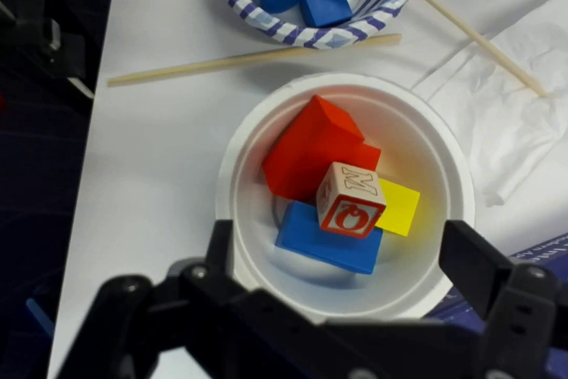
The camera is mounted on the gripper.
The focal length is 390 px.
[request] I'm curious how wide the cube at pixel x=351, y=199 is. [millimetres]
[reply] 44mm, roughly.
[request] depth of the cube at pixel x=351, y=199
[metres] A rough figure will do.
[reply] Roughly 0.21m from the viewpoint.
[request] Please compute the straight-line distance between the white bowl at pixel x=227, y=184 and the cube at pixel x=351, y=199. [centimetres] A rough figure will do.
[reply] ~7cm
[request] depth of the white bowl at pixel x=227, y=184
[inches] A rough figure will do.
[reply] The depth is 8in.
